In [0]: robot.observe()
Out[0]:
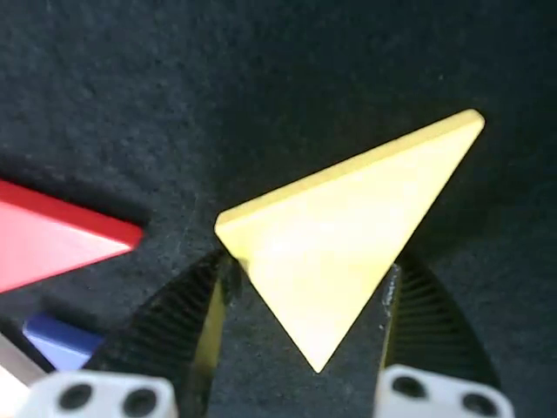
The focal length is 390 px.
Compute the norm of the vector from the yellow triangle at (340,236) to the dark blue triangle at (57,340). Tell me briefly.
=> About 10.5 centimetres apart.
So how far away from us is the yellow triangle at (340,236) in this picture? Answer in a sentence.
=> The camera is 11.1 centimetres from the yellow triangle at (340,236).
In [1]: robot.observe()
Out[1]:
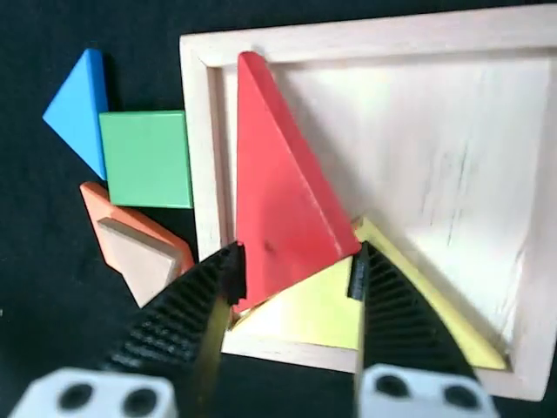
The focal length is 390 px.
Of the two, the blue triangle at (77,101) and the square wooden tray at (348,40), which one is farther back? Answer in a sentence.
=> It would be the blue triangle.
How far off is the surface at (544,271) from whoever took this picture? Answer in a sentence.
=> The camera is 13.2 centimetres from the surface at (544,271).
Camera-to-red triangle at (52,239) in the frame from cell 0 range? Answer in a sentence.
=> I'd say 11.3 centimetres.
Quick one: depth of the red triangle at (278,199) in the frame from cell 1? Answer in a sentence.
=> That's 13.2 centimetres.
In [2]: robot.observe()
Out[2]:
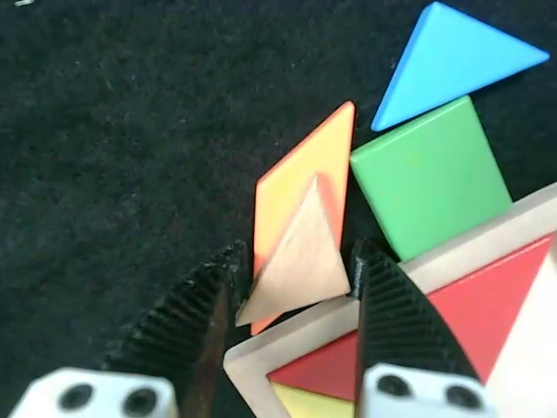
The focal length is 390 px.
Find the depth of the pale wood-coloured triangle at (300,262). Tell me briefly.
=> Somewhere near 11.1 centimetres.
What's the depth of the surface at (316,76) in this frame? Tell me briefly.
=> Approximately 11.8 centimetres.
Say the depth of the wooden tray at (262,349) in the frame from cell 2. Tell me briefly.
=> Roughly 12.8 centimetres from the viewpoint.
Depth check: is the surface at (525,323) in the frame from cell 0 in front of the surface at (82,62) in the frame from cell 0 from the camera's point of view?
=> nope
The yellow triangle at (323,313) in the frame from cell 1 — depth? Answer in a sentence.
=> The camera is 15.8 centimetres from the yellow triangle at (323,313) in the frame from cell 1.
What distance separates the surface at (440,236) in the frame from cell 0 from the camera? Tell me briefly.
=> 11.2 centimetres.
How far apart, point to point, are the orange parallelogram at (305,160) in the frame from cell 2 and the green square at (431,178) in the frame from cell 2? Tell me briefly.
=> Around 3.6 centimetres, point to point.
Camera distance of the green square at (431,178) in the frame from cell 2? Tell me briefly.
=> Roughly 11.1 centimetres.
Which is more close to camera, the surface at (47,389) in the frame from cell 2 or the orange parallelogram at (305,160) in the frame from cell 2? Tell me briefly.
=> the surface at (47,389) in the frame from cell 2
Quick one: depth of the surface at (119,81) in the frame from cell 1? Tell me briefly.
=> Close to 15.6 centimetres.
